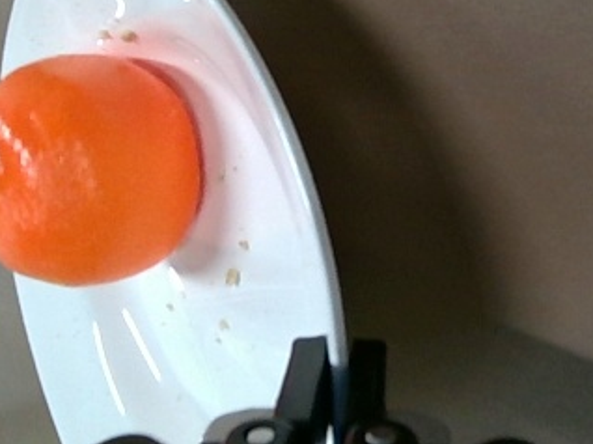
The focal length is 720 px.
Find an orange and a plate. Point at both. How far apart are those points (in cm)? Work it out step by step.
Orange: at (84, 180), depth: about 19.2 cm
Plate: at (172, 347), depth: about 26.4 cm
Gap in the image plane: about 6.7 cm
Depth gap = 26.4 - 19.2 = 7.2 cm
Straight-line distance = sqrt(gap in the image plane^2 + depth gap^2) = sqrt(6.7^2 + 7.2^2) = 9.8 cm
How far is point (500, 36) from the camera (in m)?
0.151
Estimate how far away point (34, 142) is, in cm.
19.0
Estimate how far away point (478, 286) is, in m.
0.173
